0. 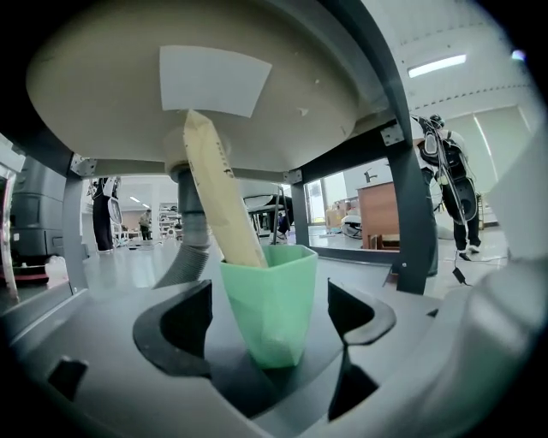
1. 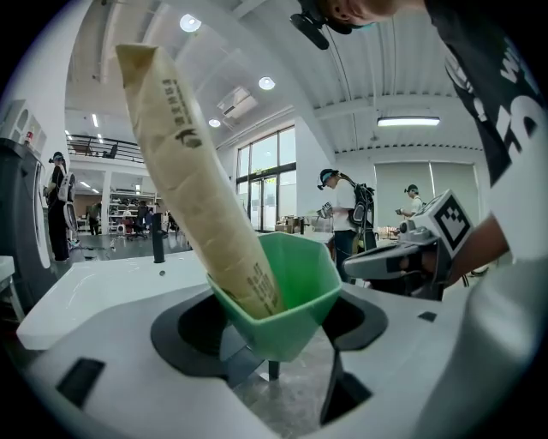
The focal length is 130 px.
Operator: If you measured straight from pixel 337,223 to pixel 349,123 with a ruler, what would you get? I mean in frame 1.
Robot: 237.3 cm
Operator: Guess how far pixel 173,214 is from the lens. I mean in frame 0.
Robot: 452.0 cm
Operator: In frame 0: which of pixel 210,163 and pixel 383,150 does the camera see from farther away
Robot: pixel 383,150
